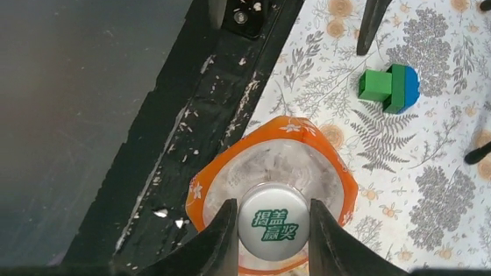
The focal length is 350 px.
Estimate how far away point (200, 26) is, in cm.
50.8
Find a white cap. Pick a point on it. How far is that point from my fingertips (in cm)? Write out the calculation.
Where the fingertips would meet: pixel (277, 208), depth ≈ 14.9 cm
White cap: pixel (273, 215), depth ≈ 13.3 cm
Forward = object depth − fingertip depth = 13.3 − 14.9 = -1.6 cm
Right of the fingertips ≈ -0.1 cm
Down from the fingertips ≈ 0.1 cm
Distance = √(forward² + right² + down²) = √((-1.6)² + (-0.1)² + 0.1²) = 1.6 cm
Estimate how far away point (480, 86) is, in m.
0.533
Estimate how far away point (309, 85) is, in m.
0.504
